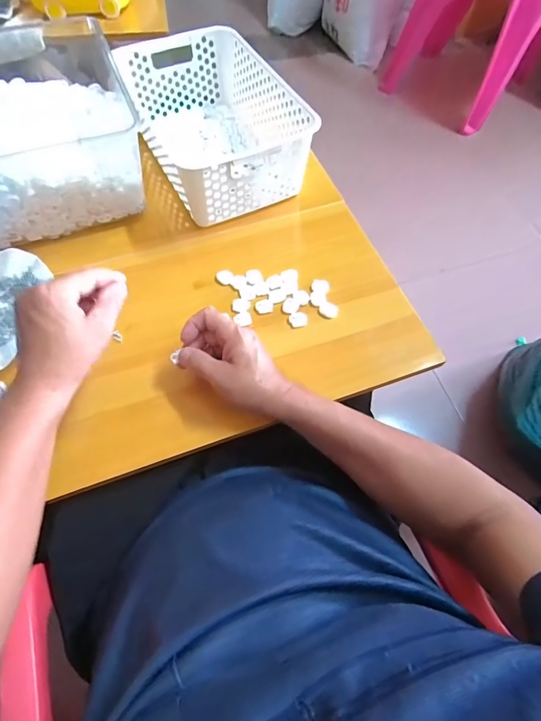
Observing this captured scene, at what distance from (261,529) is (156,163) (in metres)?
0.579

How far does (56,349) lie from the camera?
0.331 m

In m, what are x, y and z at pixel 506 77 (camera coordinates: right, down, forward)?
(0.773, -0.927, 1.304)

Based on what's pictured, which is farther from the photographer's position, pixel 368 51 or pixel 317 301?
pixel 368 51

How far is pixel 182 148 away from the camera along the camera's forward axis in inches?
26.08

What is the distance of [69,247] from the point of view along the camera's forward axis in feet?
1.828

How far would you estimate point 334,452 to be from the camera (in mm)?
401

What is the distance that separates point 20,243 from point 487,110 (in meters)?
1.507

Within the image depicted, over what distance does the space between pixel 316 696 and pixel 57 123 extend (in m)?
0.650

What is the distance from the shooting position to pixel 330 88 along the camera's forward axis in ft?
5.985

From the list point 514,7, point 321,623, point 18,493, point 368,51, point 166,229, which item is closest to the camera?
point 321,623

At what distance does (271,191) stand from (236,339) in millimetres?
281

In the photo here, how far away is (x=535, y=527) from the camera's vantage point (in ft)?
1.058

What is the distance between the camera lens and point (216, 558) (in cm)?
31.2

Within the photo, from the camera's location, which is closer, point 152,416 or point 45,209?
point 152,416

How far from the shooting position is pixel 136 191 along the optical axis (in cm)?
54.5

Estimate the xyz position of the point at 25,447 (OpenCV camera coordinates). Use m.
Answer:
(-0.192, 0.068, 0.312)

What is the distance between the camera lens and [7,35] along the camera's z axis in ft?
2.715

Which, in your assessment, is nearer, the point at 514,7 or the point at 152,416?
the point at 152,416

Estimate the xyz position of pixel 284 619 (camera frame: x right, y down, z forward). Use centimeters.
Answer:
(0.9, 17.1, 26.4)

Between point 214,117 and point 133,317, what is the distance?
0.427 m

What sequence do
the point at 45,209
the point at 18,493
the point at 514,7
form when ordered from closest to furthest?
the point at 18,493, the point at 45,209, the point at 514,7

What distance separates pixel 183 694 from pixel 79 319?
0.925ft
